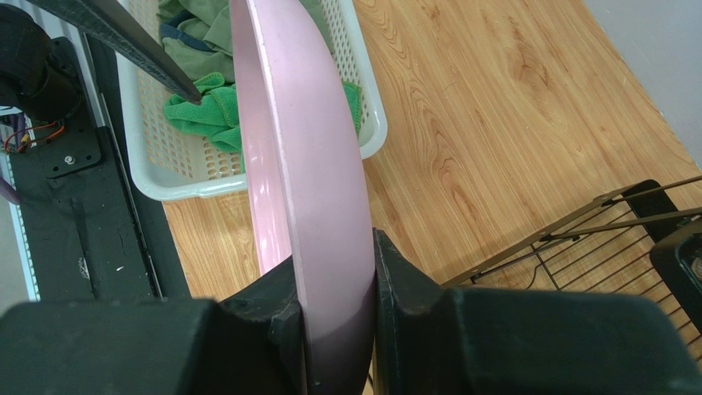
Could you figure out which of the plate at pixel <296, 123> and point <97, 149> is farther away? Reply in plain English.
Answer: Ranking the plate at pixel <296, 123> and point <97, 149> by depth, the farther comes out as point <97, 149>.
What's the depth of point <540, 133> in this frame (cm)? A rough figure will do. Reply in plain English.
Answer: The estimated depth of point <540, 133> from the camera is 50 cm.
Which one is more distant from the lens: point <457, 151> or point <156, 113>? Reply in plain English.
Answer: Comparing point <457, 151> with point <156, 113>, the object at greater depth is point <457, 151>.
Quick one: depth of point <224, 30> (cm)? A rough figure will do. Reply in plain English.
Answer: The scene depth at point <224, 30> is 44 cm.
